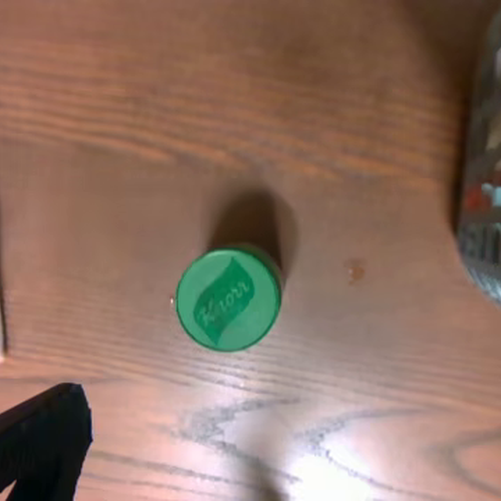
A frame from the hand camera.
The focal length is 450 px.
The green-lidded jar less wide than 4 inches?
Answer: Yes
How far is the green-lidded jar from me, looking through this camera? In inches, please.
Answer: 11.2
